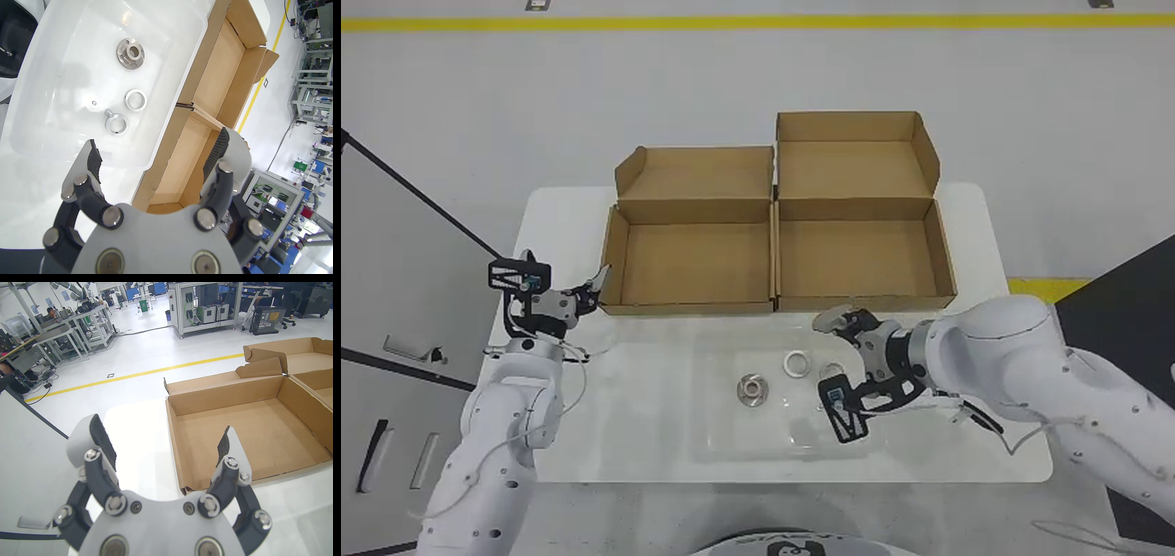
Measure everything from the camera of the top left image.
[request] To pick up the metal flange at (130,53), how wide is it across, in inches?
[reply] roughly 2.0 inches
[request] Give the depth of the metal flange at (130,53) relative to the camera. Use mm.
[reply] Its depth is about 234 millimetres.
